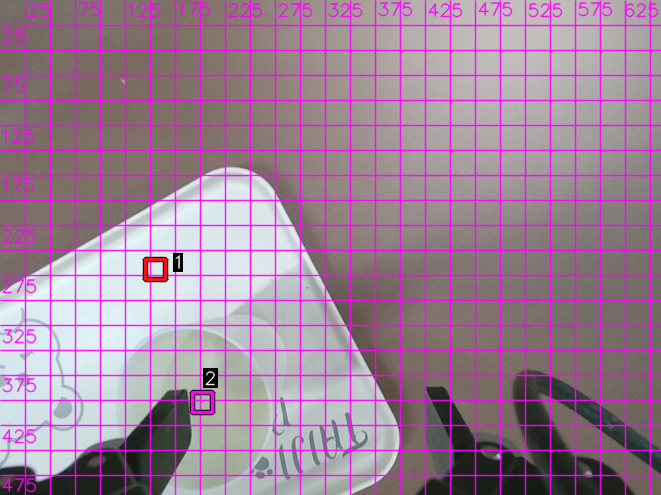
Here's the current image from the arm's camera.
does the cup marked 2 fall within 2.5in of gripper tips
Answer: no
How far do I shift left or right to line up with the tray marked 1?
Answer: 4.2in left
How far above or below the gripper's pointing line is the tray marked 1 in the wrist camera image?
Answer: 1.4in up
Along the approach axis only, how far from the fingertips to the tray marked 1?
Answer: 4.3in
